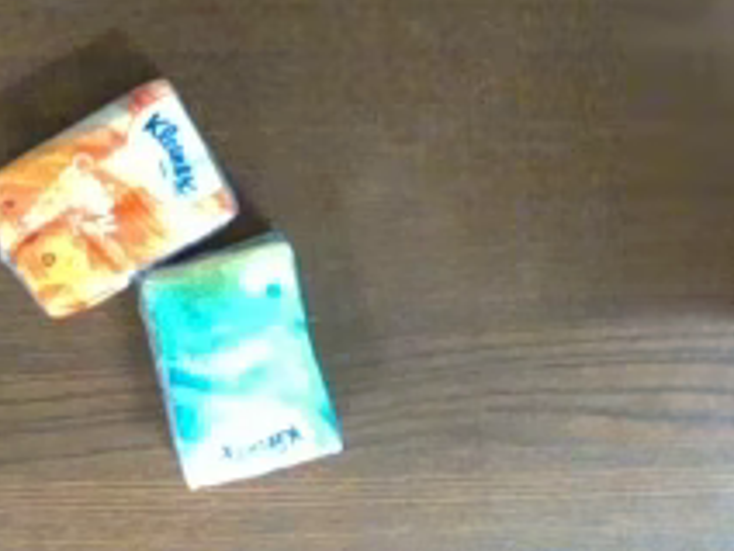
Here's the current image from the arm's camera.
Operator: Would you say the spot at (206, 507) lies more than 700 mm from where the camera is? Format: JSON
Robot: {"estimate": false}
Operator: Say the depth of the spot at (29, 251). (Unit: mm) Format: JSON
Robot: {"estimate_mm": 361}
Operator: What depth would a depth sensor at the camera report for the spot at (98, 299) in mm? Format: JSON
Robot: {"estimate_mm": 371}
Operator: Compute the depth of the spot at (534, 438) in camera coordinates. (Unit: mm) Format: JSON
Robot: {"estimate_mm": 426}
